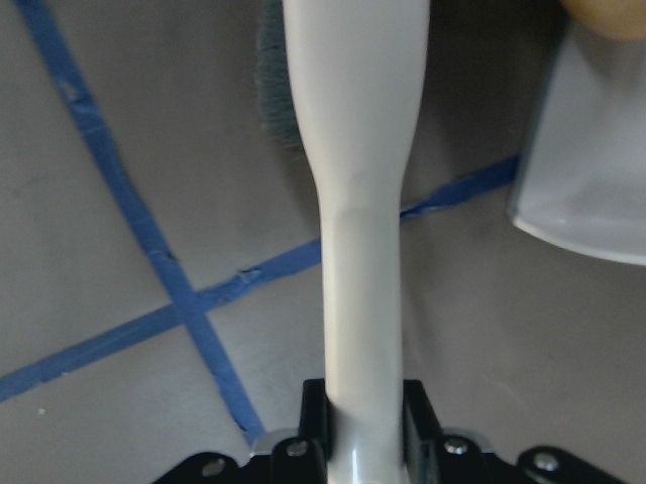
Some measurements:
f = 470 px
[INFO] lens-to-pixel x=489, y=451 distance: 4.3 inches
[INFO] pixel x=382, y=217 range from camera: 5.5 inches
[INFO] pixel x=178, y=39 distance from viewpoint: 6.6 inches
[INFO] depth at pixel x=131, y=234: 7.4 inches
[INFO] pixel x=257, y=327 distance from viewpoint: 8.1 inches
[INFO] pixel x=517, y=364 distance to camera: 8.6 inches
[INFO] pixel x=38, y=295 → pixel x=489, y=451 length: 7.0 inches
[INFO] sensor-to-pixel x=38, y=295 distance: 7.6 inches
